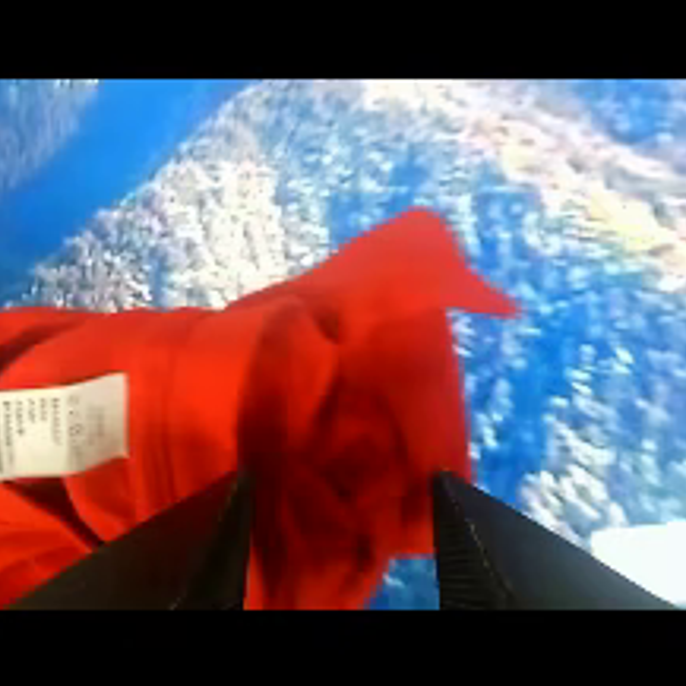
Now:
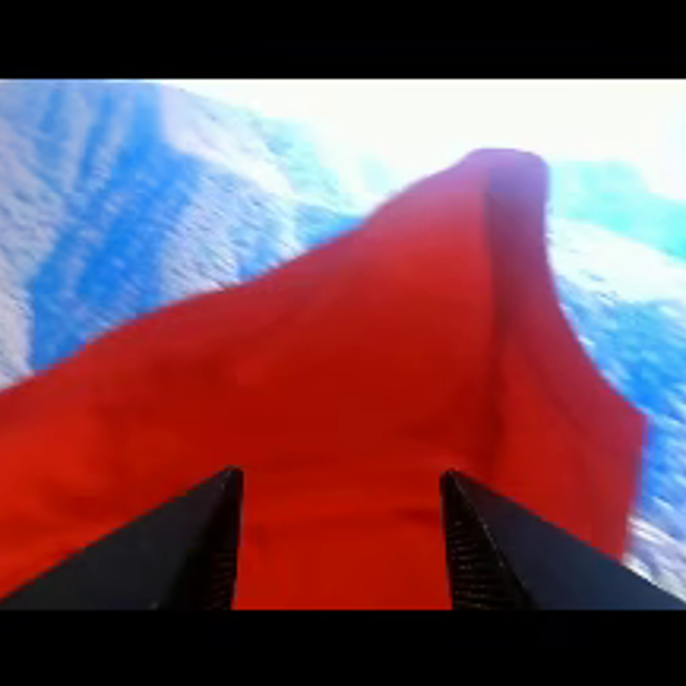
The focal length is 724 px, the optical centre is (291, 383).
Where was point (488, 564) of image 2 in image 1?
on the gripper
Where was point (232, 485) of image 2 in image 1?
on the gripper
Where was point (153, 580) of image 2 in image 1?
on the gripper
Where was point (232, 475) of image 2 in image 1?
on the gripper
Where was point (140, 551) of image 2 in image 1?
on the gripper
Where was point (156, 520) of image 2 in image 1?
on the gripper
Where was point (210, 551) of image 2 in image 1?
on the gripper
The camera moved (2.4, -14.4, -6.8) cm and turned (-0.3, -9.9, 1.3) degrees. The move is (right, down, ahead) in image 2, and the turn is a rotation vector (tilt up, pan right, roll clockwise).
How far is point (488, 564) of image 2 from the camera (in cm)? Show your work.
In image 1: it moves with the camera, so can't triangulate
Depth ≈ 13.3 cm
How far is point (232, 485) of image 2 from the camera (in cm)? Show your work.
In image 1: it moves with the camera, so can't triangulate
Depth ≈ 15.6 cm
